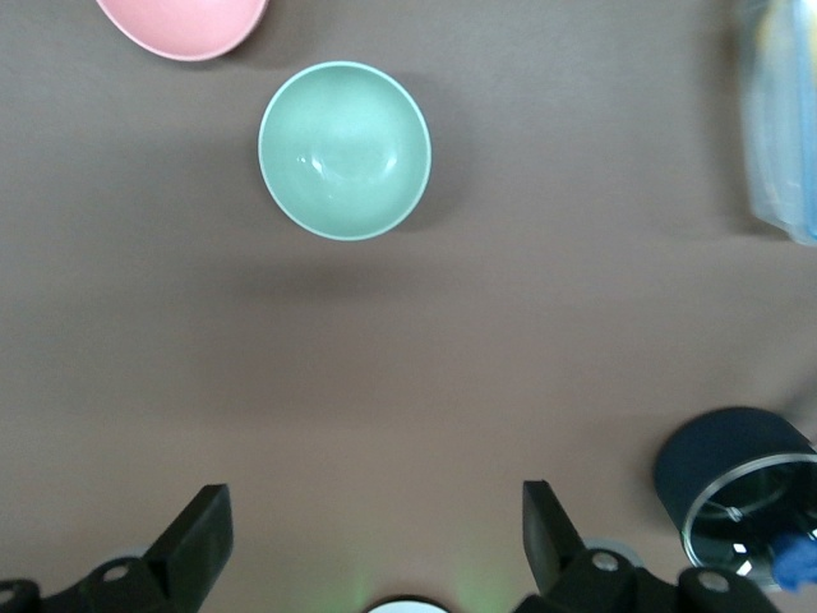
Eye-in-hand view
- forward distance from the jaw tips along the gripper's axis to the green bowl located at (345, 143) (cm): 28
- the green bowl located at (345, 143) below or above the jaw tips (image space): above
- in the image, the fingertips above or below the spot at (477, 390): below
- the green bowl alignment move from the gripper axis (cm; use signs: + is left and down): 4, -17
